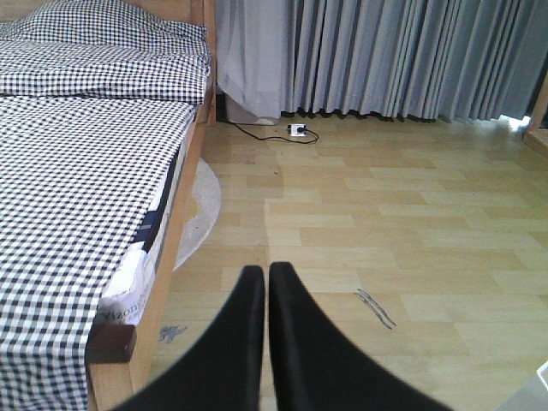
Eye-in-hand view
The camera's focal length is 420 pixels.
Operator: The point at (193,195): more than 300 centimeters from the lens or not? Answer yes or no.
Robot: No.
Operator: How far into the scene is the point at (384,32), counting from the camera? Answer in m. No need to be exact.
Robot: 2.64 meters.
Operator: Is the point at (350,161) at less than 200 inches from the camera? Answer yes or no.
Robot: Yes.
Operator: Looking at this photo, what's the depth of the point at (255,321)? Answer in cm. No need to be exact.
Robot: 9 centimeters.
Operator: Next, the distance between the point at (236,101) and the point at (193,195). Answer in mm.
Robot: 954 millimeters.
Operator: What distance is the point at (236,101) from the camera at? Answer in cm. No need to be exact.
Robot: 267 centimeters.
